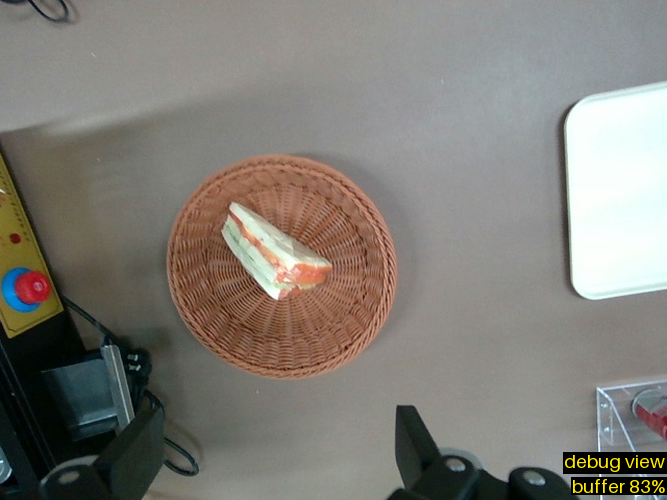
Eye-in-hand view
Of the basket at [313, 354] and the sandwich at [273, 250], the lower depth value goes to the sandwich.
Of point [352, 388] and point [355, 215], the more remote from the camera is point [352, 388].
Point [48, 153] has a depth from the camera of 21.3 inches.
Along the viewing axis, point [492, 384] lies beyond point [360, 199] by 3.9 inches.
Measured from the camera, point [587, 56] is 19.5 inches away.
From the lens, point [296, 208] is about 20.9 inches away.
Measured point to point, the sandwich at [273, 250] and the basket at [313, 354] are 6.8 inches apart.
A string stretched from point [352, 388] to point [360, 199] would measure 11.3 inches.
